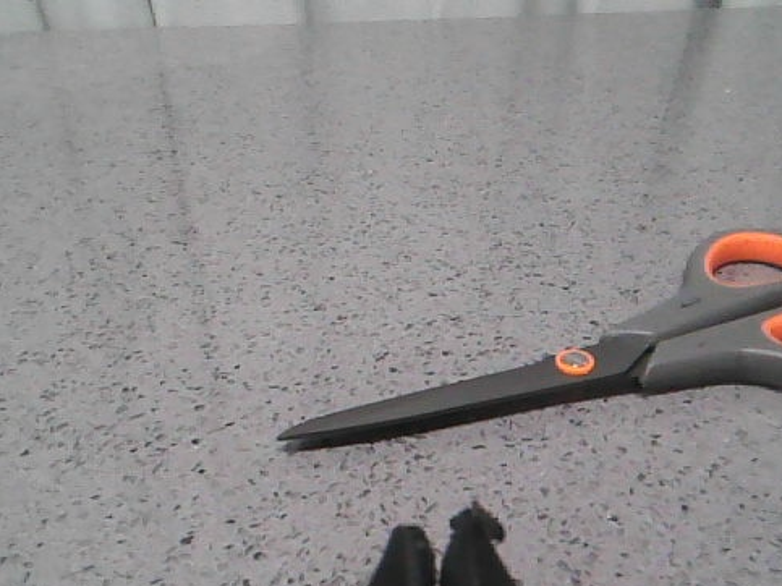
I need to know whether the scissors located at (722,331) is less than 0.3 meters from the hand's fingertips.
Yes.

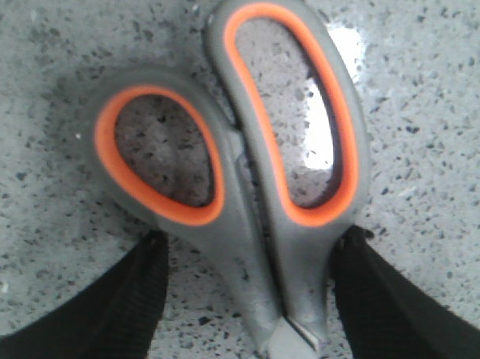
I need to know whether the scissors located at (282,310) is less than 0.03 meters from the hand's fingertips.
Yes.

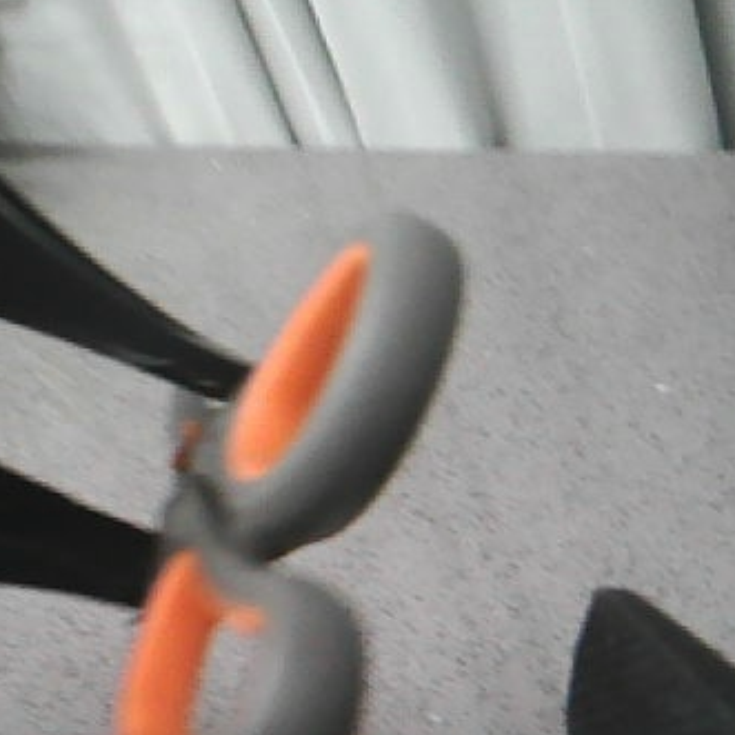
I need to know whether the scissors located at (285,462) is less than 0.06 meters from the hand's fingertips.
Yes.

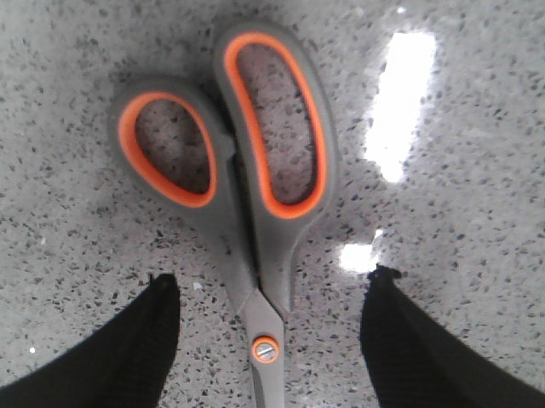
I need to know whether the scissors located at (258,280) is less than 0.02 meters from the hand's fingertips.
No.

